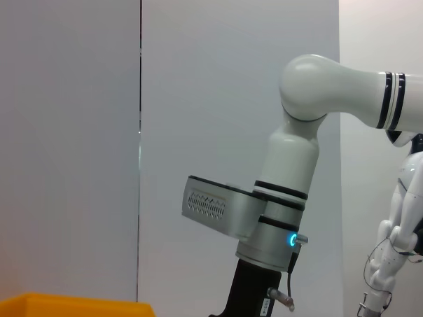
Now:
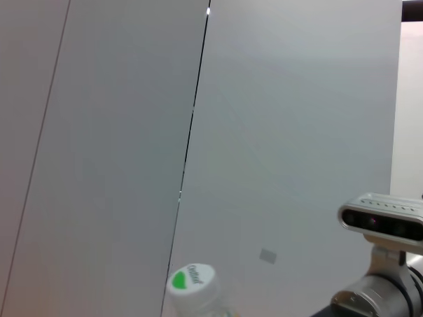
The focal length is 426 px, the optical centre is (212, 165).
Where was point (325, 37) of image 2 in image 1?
out of view
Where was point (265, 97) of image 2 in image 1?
[212, 33]
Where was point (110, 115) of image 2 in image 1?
[49, 67]
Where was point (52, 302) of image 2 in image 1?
[21, 259]
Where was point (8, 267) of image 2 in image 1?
out of view
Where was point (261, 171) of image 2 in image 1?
[216, 109]
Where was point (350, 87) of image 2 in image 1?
[294, 12]
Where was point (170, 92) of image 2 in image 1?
[112, 38]
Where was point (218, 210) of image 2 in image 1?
[179, 152]
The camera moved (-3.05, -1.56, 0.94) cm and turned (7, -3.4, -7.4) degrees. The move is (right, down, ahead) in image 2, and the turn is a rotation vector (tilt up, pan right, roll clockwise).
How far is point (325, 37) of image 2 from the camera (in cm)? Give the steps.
Match in image 1: out of view, so can't triangulate
Depth by eye ≈ 86.8 cm
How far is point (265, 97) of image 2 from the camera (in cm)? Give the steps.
Match in image 1: (212, 33)
Lens distortion: small
With the camera's turn undone = (212, 33) rotated by (-7, 3.4, 7.4) degrees = (250, 90)
Shift in x = 250 - 265 = -15 px
Pixels from centre = 250 - 212 = 38 px
Depth = (focal length × move right - pixels from centre × move ahead) / shift = (426 × (-3.05) - 38 × 0.94) / (-15) = (-1299.3 - 35.72) / (-15) = -1335.02 / (-15) = 89.0 cm
